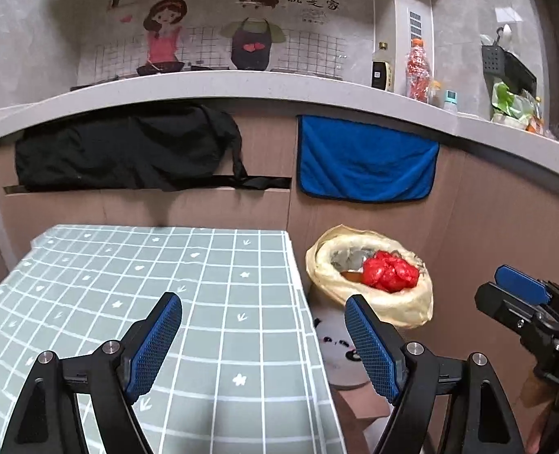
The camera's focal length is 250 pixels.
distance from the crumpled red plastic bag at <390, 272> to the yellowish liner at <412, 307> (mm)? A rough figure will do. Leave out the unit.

74

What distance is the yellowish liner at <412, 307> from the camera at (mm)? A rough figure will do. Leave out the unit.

374

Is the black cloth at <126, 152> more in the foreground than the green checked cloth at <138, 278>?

No

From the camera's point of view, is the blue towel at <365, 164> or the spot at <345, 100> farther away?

blue towel at <365, 164>

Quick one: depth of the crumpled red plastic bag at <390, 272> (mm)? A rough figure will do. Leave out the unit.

404

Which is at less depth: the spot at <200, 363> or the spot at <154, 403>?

spot at <154, 403>

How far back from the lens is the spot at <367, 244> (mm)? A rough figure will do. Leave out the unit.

546

